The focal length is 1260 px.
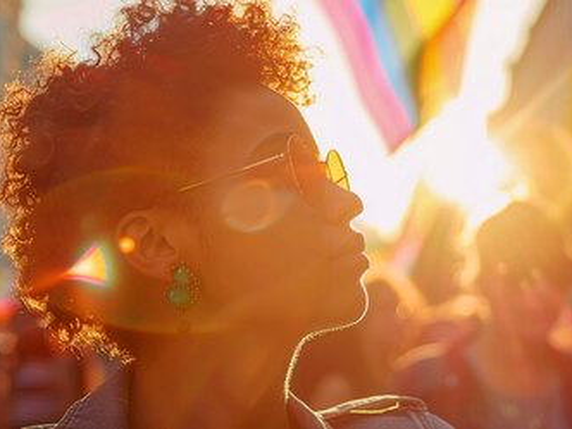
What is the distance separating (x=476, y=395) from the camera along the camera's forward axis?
12.9 feet

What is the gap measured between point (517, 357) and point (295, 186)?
86.3 inches

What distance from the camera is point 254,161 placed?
1983 mm

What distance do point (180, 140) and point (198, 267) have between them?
20 centimetres

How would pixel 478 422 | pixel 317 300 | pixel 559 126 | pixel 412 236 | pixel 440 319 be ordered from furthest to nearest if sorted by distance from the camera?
pixel 559 126 → pixel 412 236 → pixel 440 319 → pixel 478 422 → pixel 317 300

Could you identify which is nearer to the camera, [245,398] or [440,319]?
[245,398]

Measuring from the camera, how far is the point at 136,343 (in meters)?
2.13

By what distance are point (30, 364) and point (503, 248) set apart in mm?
4985

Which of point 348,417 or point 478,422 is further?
point 478,422

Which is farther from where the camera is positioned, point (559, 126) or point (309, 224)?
point (559, 126)

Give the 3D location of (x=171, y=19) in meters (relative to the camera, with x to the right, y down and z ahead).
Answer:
(-0.19, -0.33, 2.12)

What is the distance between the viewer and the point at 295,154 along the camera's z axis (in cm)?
198

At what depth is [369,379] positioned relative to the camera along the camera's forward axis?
4.85m

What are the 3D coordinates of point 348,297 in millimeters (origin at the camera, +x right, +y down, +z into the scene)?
(95, 125, 1911)

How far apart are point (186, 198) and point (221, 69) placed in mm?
226

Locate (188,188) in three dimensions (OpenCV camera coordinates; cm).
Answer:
(-15, -4, 199)

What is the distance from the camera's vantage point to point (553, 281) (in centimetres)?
412

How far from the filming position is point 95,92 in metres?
2.06

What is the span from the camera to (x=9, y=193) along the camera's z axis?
7.21ft

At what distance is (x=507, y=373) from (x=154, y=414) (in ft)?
6.86

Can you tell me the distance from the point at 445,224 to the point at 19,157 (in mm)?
30585

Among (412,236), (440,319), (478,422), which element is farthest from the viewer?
(412,236)

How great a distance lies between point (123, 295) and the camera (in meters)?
2.07
